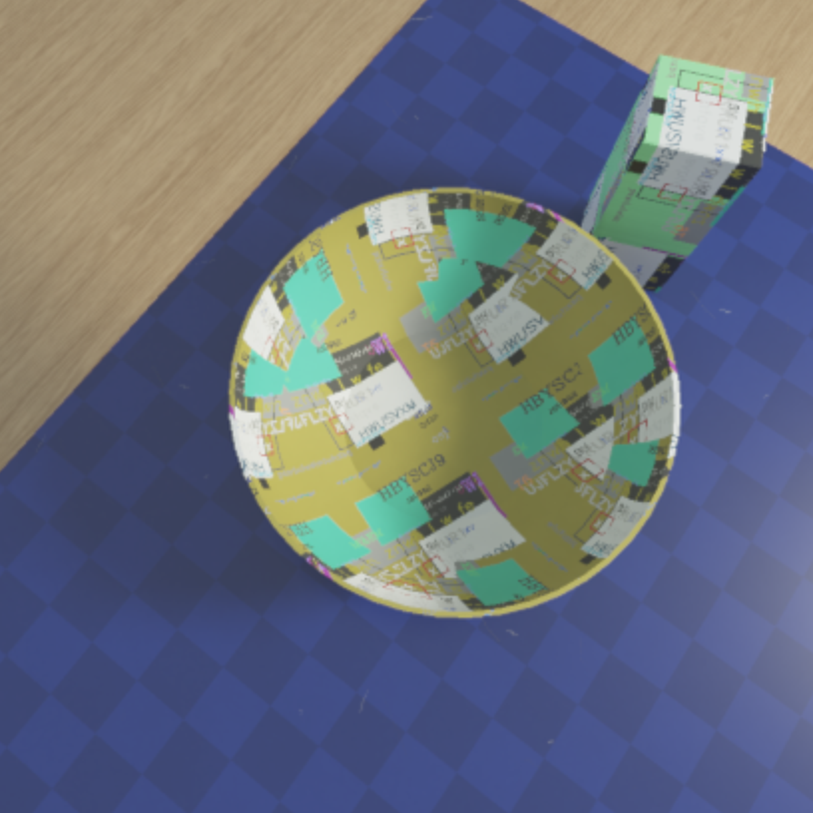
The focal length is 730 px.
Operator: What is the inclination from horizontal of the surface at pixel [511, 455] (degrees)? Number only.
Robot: 0
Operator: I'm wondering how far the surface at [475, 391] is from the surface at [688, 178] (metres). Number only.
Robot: 0.164
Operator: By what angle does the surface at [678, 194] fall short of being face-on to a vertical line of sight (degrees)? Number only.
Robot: 90
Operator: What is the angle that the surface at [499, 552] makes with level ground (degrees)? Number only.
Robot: 46
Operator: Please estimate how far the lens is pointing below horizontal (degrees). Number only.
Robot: 73
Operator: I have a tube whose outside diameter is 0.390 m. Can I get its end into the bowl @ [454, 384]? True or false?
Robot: False
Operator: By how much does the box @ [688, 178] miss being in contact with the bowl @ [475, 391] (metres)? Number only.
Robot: 0.019
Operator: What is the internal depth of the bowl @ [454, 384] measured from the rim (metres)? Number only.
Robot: 0.074
